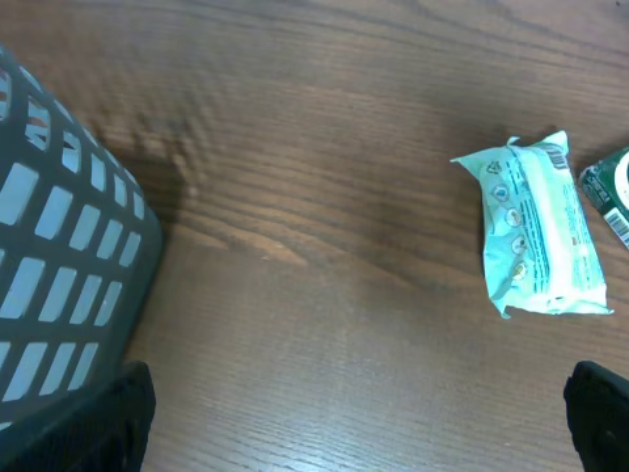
Depth reading at the surface at (446,53)? Tell me briefly.
Roughly 33.0 centimeters from the viewpoint.
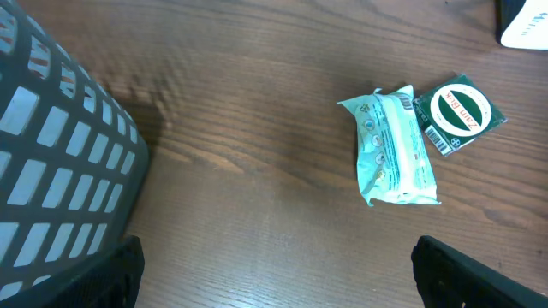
Depth reading at the surface at (84,149)? Tell me briefly.
Roughly 19.5 centimeters from the viewpoint.
